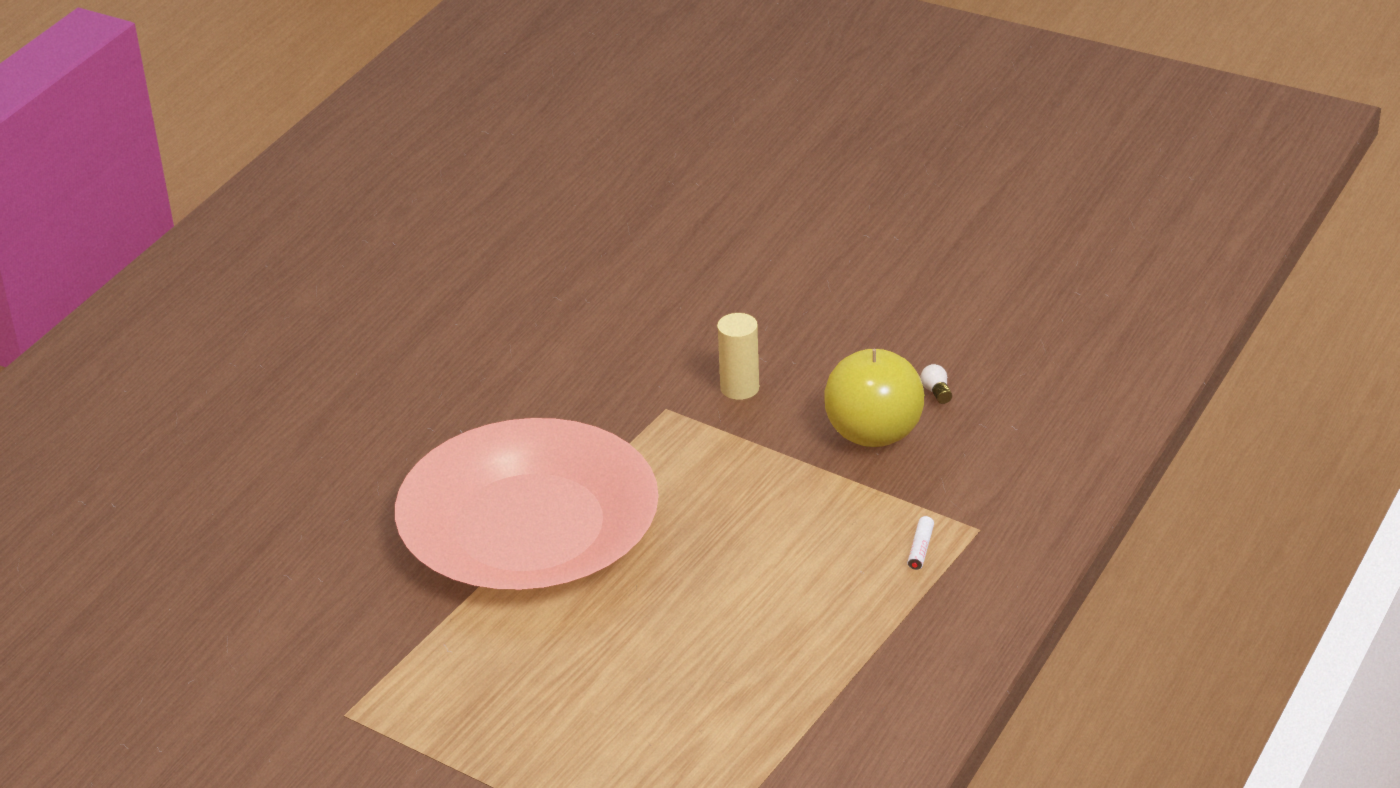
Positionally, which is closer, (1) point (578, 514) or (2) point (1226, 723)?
(1) point (578, 514)

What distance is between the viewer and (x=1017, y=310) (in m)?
2.032

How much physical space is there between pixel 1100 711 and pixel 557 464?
1.193 meters

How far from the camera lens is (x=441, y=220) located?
215.7 centimetres

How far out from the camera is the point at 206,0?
13.854ft

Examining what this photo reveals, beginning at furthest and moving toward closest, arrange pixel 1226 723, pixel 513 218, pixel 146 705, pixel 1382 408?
pixel 1382 408 > pixel 1226 723 > pixel 513 218 > pixel 146 705

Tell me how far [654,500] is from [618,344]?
213 millimetres

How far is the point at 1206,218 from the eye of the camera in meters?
2.117

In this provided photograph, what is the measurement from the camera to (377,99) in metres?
2.305

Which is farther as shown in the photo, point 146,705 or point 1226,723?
point 1226,723

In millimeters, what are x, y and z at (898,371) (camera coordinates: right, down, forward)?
(138, -16, 1879)

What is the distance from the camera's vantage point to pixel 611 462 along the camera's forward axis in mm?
1884

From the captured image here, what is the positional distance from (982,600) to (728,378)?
0.280 m

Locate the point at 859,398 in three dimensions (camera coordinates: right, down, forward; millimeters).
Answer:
(111, 3, 1870)

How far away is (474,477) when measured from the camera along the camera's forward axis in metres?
1.888

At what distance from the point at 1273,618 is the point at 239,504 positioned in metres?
1.503

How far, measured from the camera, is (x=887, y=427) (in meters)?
1.876
